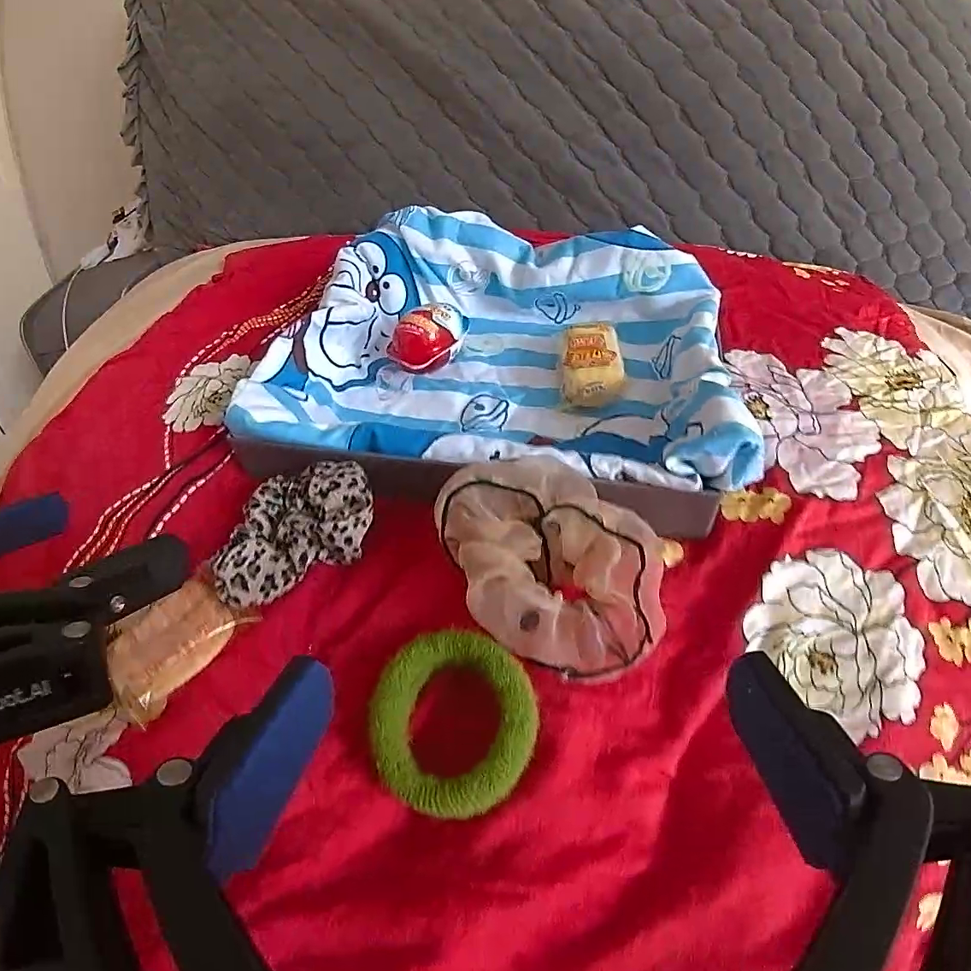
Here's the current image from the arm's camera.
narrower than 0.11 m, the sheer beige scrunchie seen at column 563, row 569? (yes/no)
Yes.
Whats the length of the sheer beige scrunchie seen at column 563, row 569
Around 0.11 m.
